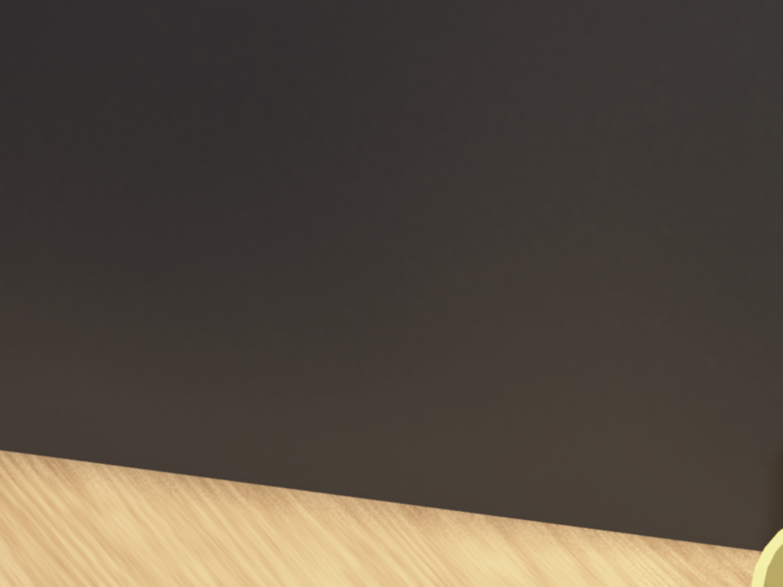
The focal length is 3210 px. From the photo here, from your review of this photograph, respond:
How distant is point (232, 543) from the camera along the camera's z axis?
100.4 centimetres

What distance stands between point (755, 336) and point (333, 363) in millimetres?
132

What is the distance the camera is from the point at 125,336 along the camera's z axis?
100.2 cm

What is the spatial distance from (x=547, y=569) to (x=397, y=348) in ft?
0.27

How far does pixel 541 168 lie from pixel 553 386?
0.261 feet

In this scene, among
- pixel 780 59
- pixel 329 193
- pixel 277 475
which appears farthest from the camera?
pixel 277 475

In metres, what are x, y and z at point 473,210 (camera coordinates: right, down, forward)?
(0.024, -0.024, 0.946)

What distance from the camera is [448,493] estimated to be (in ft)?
3.32

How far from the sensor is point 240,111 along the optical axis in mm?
943

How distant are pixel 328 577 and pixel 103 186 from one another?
0.457ft

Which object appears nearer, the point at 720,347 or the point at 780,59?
the point at 780,59

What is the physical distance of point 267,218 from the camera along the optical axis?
37.94 inches

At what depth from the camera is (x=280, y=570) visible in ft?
3.26

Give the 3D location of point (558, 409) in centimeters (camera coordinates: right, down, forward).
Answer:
(5.1, 3.6, 98.4)

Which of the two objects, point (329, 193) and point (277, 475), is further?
point (277, 475)

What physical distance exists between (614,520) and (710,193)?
5.10 inches

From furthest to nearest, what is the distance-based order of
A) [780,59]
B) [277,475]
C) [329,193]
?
[277,475], [329,193], [780,59]

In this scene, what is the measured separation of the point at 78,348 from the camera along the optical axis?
1009 millimetres

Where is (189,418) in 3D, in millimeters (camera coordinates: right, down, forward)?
(-64, 40, 1016)

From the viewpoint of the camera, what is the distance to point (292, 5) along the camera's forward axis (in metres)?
0.92

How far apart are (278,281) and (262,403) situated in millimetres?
49

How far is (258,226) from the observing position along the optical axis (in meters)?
0.97
